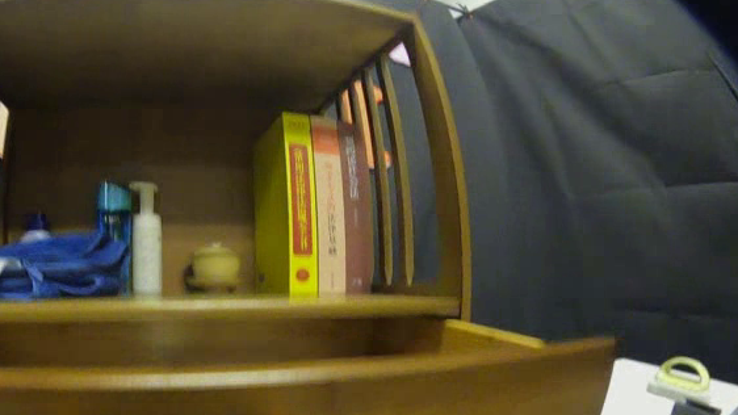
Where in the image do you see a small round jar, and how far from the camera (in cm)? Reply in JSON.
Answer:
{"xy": [214, 267], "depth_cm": 58.8}

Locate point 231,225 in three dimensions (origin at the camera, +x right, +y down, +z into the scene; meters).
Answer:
(-0.227, 0.032, 0.693)

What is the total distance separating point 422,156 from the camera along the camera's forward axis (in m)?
1.286

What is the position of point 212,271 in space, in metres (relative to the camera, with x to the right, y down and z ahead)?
(-0.227, 0.104, 0.587)

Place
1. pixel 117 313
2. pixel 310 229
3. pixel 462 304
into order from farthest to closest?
pixel 310 229 → pixel 462 304 → pixel 117 313

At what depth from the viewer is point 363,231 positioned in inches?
23.71

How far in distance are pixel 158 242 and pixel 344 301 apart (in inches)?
14.59

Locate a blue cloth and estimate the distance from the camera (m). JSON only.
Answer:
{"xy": [40, 267], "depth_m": 0.326}

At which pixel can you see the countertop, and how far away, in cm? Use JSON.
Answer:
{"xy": [171, 306], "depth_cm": 29.6}

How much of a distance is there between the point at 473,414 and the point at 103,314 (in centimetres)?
27.5

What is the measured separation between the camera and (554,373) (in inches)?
8.31

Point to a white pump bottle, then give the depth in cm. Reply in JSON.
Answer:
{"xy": [146, 240], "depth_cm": 58.3}

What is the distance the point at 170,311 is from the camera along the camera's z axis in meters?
0.292

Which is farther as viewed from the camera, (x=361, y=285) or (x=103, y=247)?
(x=361, y=285)

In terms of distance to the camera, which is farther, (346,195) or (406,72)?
(406,72)

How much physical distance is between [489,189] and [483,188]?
2.5 centimetres

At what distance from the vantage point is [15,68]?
442 mm

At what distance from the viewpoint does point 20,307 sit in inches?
9.89

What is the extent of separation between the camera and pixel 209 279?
58.6 centimetres

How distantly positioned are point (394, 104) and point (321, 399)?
51.4 cm

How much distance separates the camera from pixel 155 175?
0.656 meters
